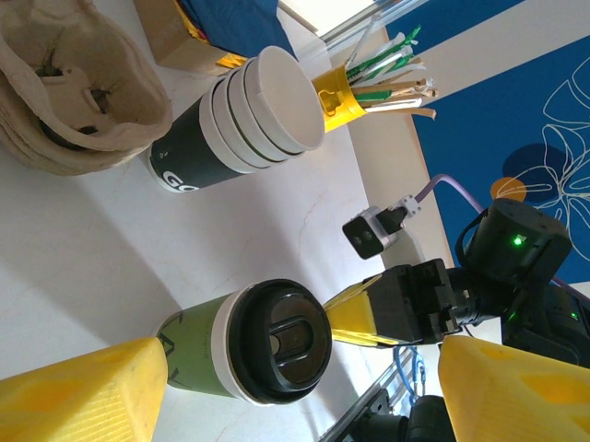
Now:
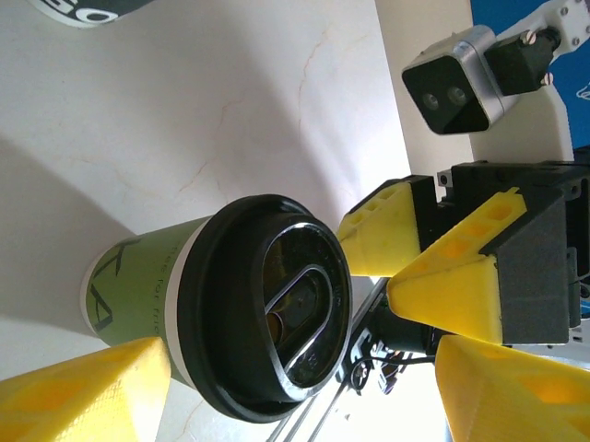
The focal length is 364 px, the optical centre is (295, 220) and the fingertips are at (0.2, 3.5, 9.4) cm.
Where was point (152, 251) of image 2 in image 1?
[203, 311]
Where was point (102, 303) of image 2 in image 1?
[168, 341]
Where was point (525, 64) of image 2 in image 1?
[392, 220]
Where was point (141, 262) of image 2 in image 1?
[196, 316]
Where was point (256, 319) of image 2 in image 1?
[264, 334]
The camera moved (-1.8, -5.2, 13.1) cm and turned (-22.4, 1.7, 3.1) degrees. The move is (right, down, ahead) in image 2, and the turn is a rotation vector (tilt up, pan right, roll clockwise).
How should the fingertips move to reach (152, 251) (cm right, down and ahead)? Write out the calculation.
Match in image 1: (203, 311)
Lens distortion: small
Corrected for the turn = (203, 311) rotated by (22.4, -1.7, -3.1) degrees = (195, 172)
Shift in y = 172 - 251 = -79 px
Pixels from centre = 172 - 220 = -48 px
Depth = (focal length · move down - pixels from centre · move ahead) / shift = (364 · (-5.2) - (-48) · 13.1) / (-79) = (-1892.8 - (-628.8)) / (-79) = -1264 / (-79) = 16.0 cm
Right of the camera = (x - centre x) · depth / focal length = (152 - 295) · 16.0 / 364 = -6.3 cm
Down from the camera = (y - centre y) · depth / focal length = (251 - 220) · 16.0 / 364 = 1.4 cm
From the fingertips = (right, down, depth) - fingertips = (-6.3, 1.4, 16.0) - (0.2, 3.5, 9.4) = (-6.5, -2.1, 6.6) cm
Is that point where the fingertips would close? no
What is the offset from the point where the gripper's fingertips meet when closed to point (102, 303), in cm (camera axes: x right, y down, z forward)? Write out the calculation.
Match in image 1: (168, 341)
Lens distortion: small
Corrected for the turn = (168, 341) rotated by (22.4, -1.7, -3.1) degrees = (165, 202)
Shift in y = 202 - 303 = -101 px
Pixels from centre = 202 - 220 = -18 px
Depth = (focal length · move down - pixels from centre · move ahead) / shift = (364 · (-5.2) - (-18) · 13.1) / (-101) = (-1892.8 - (-235.8)) / (-101) = -1657 / (-101) = 16.4 cm
Right of the camera = (x - centre x) · depth / focal length = (102 - 295) · 16.4 / 364 = -8.7 cm
Down from the camera = (y - centre y) · depth / focal length = (303 - 220) · 16.4 / 364 = 3.7 cm
From the fingertips = (right, down, depth) - fingertips = (-8.7, 3.7, 16.4) - (0.2, 3.5, 9.4) = (-8.9, 0.2, 7.0) cm
Is that point where the fingertips would close? no
